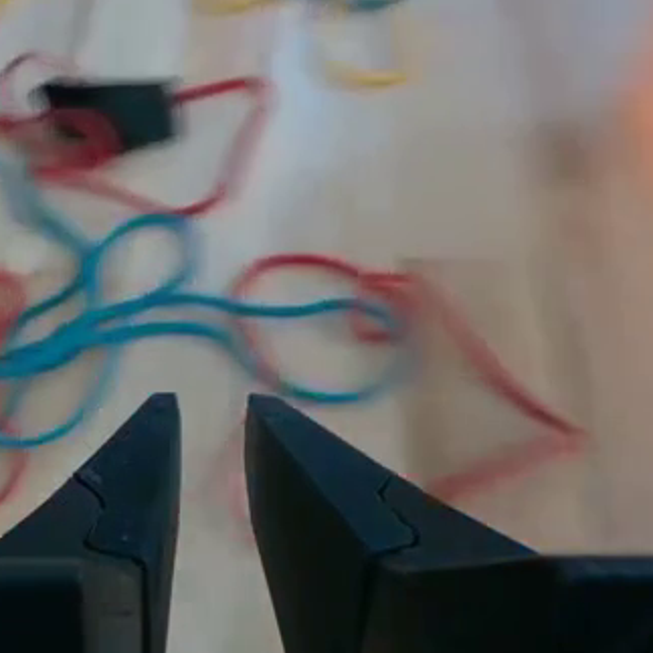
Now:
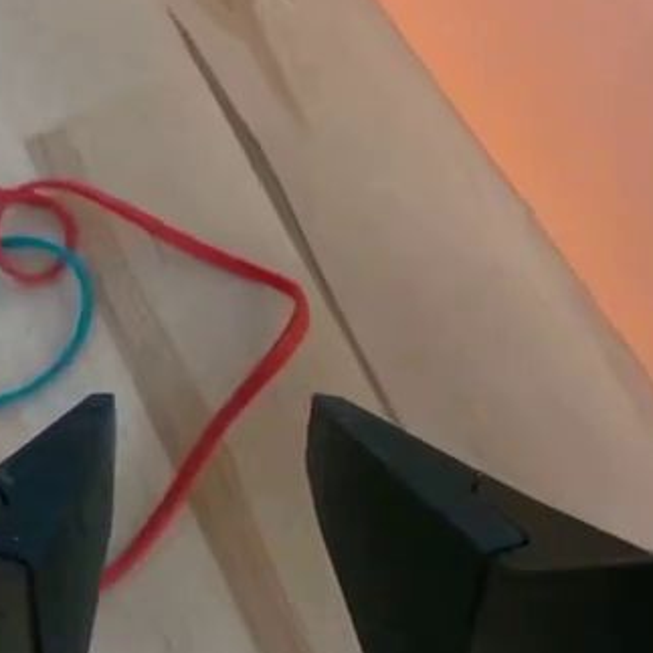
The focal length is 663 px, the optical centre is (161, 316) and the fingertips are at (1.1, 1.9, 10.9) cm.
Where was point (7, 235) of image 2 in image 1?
[362, 303]
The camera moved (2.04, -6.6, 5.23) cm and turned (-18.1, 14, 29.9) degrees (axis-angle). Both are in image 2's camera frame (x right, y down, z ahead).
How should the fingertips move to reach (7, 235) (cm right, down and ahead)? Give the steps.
In image 1: (362, 303)
Lens distortion: small
With the camera's turn undone = (362, 303) rotated by (18.1, -14, -29.9) degrees = (119, 35)
Parallax in y = 35 - 235 = -200 px
Pixels from centre = 35 - 316 = -281 px
Depth = (focal length · move down - pixels from centre · move ahead) / parallax = (663 · (-6.6) - (-281) · 5.23) / (-200) = (-4375.8 - (-1469.63)) / (-200) = -2906.17 / (-200) = 14.5 cm
Right of the camera = (x - centre x) · depth / focal length = (7 - 161) · 14.5 / 663 = -3.4 cm
Down from the camera = (y - centre y) · depth / focal length = (235 - 316) · 14.5 / 663 = -1.8 cm
From the fingertips = (right, down, depth) - fingertips = (-3.4, -1.8, 14.5) - (1.1, 1.9, 10.9) = (-4.5, -3.7, 3.6) cm
Is that point where the fingertips would close? no
